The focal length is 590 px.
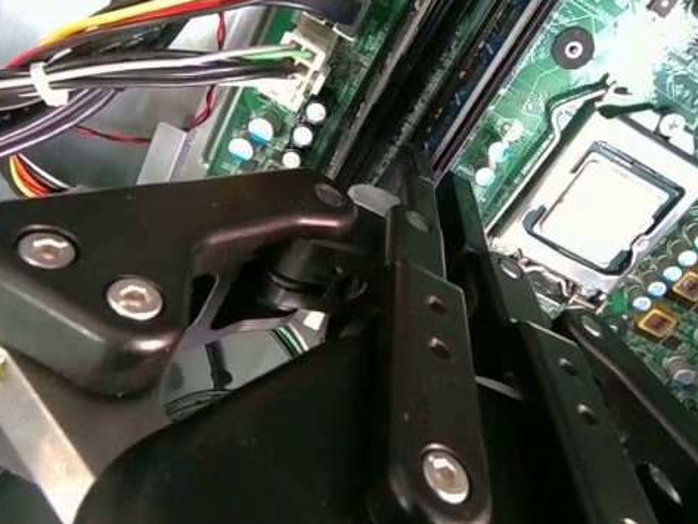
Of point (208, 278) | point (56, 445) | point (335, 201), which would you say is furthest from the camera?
point (335, 201)

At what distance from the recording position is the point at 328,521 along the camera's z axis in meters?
0.064

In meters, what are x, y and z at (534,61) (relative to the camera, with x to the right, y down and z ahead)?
(0.054, -0.058, 0.164)

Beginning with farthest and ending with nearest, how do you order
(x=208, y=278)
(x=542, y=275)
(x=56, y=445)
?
(x=542, y=275) > (x=208, y=278) > (x=56, y=445)

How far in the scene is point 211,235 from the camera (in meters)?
0.091

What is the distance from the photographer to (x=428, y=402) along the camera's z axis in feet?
0.250

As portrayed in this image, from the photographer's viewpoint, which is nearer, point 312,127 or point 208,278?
point 208,278

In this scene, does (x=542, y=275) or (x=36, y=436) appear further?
(x=542, y=275)

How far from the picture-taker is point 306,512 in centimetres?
6.4

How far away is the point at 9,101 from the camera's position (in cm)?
13.0

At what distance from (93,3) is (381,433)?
17.7 centimetres

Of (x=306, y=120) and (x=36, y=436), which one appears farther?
(x=306, y=120)

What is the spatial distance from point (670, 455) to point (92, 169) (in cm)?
20.2

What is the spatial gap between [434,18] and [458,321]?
0.323 feet

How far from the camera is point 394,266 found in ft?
0.340

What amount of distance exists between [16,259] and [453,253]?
92mm

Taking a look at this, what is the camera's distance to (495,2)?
0.154m

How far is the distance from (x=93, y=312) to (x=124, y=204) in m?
0.023

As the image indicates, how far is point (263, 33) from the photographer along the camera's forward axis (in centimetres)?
17.1

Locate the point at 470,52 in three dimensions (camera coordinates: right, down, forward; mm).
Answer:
(34, -59, 161)

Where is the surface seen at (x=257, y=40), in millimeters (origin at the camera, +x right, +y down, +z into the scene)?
(-27, -67, 174)

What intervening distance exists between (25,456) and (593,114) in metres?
0.159

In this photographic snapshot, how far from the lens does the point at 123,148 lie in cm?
21.1
